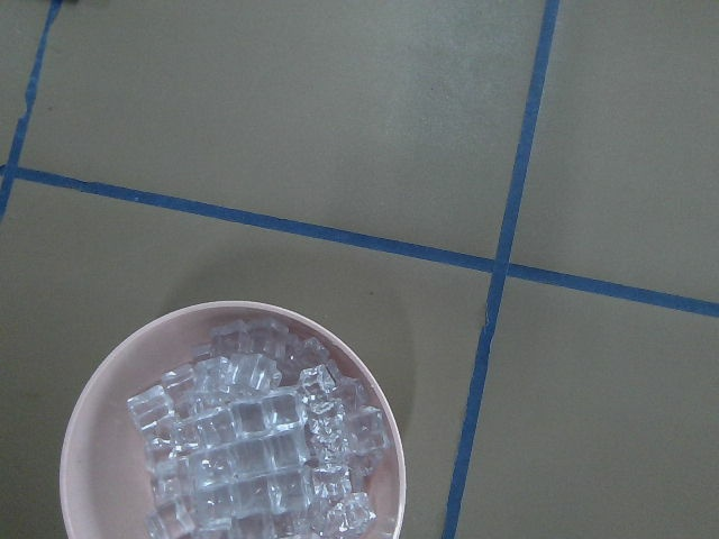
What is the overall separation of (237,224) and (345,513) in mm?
224

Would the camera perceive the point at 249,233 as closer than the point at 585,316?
No

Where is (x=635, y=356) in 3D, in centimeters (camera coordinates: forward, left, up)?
(37.3, -19.7, -6.4)

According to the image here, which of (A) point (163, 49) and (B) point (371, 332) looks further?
(A) point (163, 49)

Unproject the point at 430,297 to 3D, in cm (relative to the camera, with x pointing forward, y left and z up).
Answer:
(38.9, -5.2, -2.2)

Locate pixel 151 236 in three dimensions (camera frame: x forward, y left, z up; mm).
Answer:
(413, 167, 25)

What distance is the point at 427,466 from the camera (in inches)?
14.91

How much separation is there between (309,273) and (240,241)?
2.36 inches

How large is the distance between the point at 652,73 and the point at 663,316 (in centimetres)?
18.2

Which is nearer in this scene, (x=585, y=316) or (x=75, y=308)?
(x=585, y=316)

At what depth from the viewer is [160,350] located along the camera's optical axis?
33.6cm

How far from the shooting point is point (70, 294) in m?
0.415

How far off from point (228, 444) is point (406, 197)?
21.6 centimetres

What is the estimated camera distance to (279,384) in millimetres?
337

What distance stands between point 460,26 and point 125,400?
0.367m

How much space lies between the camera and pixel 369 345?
0.390 meters

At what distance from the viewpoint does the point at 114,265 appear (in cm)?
41.4

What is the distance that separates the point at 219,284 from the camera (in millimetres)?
405

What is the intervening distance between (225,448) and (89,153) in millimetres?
265

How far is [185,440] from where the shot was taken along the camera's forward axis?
13.67 inches

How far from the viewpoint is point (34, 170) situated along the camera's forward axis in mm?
427
